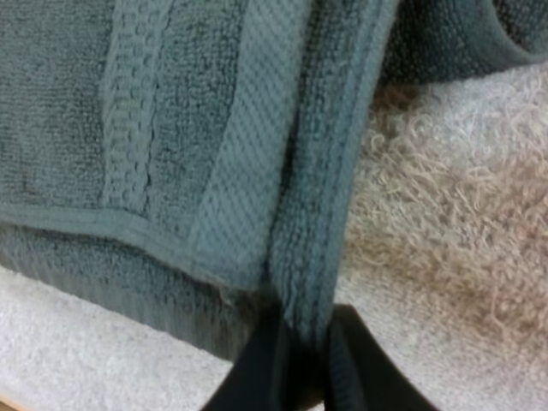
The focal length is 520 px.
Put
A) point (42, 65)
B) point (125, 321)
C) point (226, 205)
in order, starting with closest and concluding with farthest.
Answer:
point (226, 205), point (42, 65), point (125, 321)

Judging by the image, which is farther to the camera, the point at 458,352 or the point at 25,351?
the point at 25,351

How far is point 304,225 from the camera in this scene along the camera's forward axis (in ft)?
0.35

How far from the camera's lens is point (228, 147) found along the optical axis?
4.54 inches

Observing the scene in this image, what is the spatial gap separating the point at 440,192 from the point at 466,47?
0.152 feet

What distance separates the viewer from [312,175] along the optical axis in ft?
0.35

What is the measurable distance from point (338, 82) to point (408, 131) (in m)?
0.06

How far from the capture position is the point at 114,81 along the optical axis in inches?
5.30

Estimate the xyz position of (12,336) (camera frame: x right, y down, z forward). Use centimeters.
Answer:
(-12.3, 5.7, 24.2)

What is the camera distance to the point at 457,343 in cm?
17.5

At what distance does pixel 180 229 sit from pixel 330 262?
40 millimetres

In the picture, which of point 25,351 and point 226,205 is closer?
point 226,205

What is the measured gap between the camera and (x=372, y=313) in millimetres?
181

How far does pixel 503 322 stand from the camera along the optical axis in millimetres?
168

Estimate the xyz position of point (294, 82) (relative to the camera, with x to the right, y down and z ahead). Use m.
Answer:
(0.003, -0.027, 0.108)

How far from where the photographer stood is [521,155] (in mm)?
155

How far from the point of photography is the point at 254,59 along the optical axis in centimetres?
11.2

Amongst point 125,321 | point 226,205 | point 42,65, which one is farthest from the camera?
point 125,321

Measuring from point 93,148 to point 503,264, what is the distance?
0.13 m

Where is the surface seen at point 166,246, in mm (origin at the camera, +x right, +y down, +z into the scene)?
(-28, 8, 128)

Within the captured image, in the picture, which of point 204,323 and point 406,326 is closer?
point 204,323

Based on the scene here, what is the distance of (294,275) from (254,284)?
0.49 inches

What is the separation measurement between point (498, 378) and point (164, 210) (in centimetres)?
12.3
